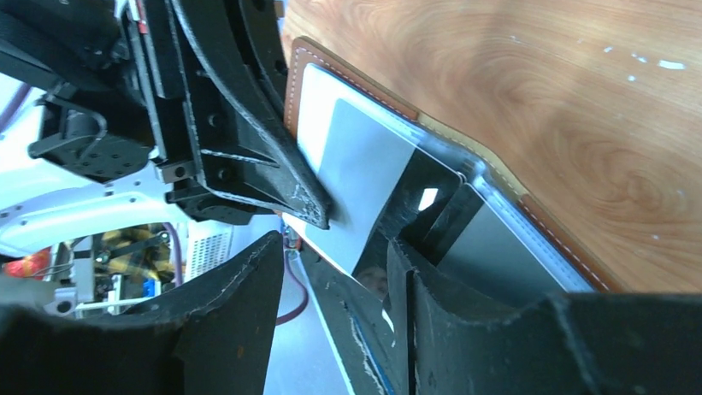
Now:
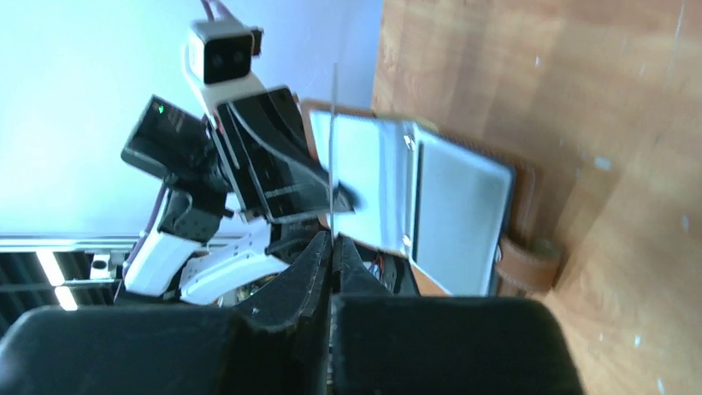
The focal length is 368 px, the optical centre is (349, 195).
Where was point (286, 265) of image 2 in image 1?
[193, 218]
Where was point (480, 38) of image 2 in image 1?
out of view
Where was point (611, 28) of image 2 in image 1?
out of view
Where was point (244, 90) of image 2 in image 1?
out of view
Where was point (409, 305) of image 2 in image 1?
on the gripper
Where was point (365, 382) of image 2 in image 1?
on the gripper
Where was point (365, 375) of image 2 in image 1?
on the gripper
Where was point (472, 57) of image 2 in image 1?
out of view
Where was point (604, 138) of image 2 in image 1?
[677, 38]
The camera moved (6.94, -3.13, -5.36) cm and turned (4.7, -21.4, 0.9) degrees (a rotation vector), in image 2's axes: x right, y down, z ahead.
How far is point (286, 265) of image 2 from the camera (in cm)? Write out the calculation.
Same point in image 1: (193, 218)
Lens distortion: small
Corrected for the turn = (193, 218) rotated by (-4.7, 21.4, -0.9) degrees = (339, 247)
Disparity in x = 339 - 286 = 53 px
Pixels from centre = 339 - 349 = -10 px
Depth = (focal length * move right - pixels from centre * move ahead) / disparity = (368 * 6.94 - (-10) * (-5.36)) / 53 = (2553.92 - 53.6) / 53 = 2500.32 / 53 = 47.2 cm
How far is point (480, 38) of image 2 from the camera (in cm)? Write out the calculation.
Same point in image 1: out of view, so can't triangulate
Depth ≈ 24.8 cm
